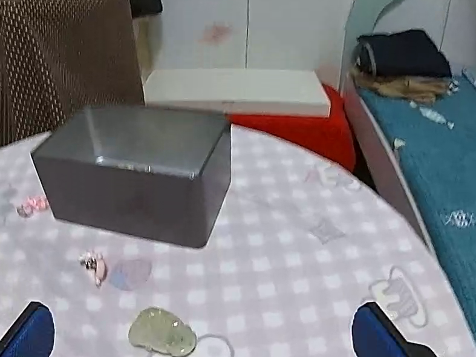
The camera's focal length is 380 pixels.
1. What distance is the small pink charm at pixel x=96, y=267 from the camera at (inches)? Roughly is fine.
~11 inches
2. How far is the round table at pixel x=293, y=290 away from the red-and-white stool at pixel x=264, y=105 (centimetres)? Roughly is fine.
~98 centimetres
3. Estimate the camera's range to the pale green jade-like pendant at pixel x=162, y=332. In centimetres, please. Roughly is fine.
~22 centimetres
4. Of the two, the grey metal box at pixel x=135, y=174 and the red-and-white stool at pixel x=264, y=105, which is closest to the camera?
The grey metal box
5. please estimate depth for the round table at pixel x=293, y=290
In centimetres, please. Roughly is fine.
~25 centimetres
